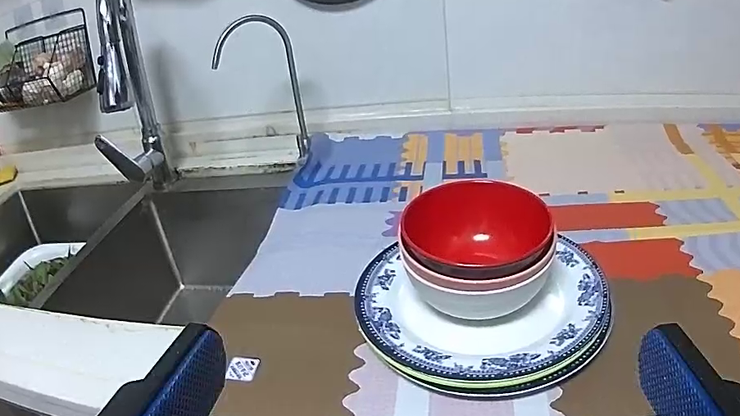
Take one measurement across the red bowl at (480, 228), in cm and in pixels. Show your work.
Actual size ≈ 12.4 cm
Edge pixels: (399, 229), (554, 229)
Apparent size = 554 − 399 = 155 px
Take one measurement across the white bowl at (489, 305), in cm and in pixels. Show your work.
Actual size ≈ 9.5 cm
Edge pixels: (417, 294), (538, 293)
Apparent size = √((538 − 417)² + (294 − 293)²) = 121 px
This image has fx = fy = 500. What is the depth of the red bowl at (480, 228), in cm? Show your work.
Distance = focal length × actual size ÷ apparent size = 500 × 12.4 ÷ 155 = 40.0 cm
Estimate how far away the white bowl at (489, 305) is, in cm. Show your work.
Distance = focal length × actual size ÷ apparent size = 500 × 9.5 ÷ 121 = 39.3 cm
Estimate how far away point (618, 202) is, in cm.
59.3
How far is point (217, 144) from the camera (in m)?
0.83
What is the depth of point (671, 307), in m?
0.42
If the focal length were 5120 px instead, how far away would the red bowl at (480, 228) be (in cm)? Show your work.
Distance = focal length × actual size ÷ apparent size = 5120 × 12.4 ÷ 155 = 409.6 cm
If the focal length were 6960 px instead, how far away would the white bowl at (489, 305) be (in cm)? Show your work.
Distance = focal length × actual size ÷ apparent size = 6960 × 9.5 ÷ 121 = 546.4 cm
